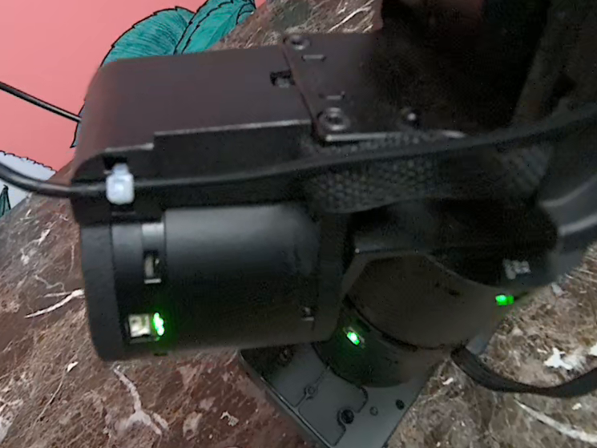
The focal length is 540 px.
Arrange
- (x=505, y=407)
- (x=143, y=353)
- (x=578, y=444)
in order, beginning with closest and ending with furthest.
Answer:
(x=143, y=353), (x=578, y=444), (x=505, y=407)

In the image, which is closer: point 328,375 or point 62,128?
point 328,375

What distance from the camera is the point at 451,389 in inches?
12.46

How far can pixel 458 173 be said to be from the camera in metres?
0.111

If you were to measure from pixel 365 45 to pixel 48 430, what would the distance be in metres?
0.352

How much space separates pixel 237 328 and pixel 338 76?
0.060m

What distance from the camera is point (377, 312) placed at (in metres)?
0.163

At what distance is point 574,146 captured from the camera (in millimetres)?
102

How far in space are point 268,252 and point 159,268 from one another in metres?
0.023

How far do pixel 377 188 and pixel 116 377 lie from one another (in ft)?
1.090

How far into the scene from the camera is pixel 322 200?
0.112 meters

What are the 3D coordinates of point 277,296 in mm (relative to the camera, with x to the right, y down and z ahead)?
(-5, 15, 121)

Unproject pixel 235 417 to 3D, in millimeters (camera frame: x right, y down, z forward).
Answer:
(-42, 113, 341)

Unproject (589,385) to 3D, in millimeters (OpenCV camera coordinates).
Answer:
(144, 75, 287)

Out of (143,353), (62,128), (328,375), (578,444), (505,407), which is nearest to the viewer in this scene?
(143,353)

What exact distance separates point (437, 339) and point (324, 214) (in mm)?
64

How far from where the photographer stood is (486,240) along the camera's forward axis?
127mm

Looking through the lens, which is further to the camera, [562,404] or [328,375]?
[562,404]

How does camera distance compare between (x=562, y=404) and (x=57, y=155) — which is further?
(x=57, y=155)

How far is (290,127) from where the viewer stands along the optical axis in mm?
113

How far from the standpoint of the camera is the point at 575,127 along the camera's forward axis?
0.099m

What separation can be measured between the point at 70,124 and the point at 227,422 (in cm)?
45.2

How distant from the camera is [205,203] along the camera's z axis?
113mm
